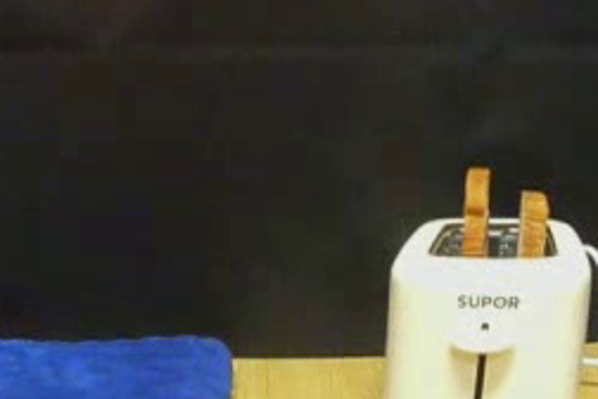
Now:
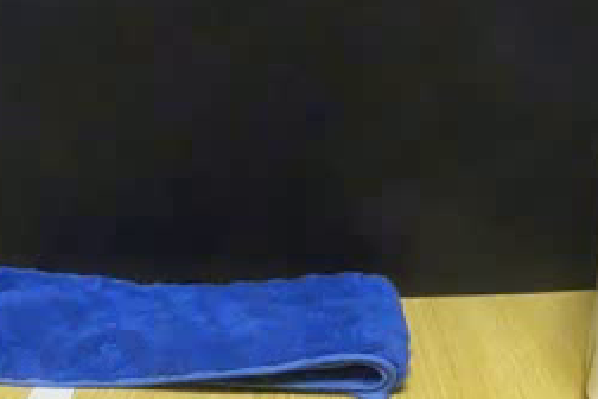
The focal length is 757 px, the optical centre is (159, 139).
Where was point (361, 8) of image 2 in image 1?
[193, 98]
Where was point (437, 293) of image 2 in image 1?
[267, 354]
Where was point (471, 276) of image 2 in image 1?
[300, 340]
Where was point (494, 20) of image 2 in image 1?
[315, 110]
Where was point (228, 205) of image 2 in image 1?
[76, 270]
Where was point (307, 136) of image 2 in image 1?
[144, 211]
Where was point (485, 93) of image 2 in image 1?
[305, 176]
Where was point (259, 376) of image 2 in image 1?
out of view
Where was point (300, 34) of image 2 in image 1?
[138, 120]
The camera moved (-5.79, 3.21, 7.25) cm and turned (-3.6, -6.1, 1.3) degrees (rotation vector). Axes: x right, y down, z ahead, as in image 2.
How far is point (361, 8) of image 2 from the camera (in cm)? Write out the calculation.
Match in image 1: (193, 98)
Lens distortion: too large to triangulate
Estimated depth ≈ 54.5 cm
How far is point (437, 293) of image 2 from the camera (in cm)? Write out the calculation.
Match in image 1: (267, 354)
Lens distortion: too large to triangulate
Estimated depth ≈ 59.1 cm
